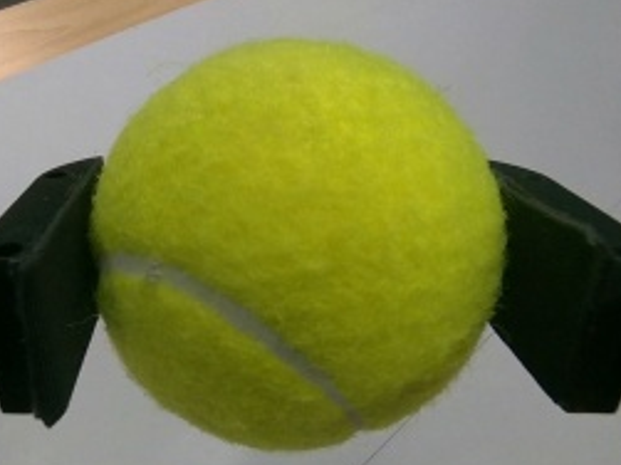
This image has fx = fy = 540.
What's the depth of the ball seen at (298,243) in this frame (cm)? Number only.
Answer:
7.3
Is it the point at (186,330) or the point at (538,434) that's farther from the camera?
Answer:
point at (538,434)
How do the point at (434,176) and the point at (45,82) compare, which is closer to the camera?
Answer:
point at (434,176)
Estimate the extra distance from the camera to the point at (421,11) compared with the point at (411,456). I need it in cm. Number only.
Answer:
20.8
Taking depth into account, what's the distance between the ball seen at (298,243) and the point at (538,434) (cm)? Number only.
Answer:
21.7
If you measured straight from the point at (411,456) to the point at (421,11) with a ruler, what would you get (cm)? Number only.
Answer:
34.1
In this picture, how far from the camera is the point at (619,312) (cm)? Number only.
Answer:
8.3
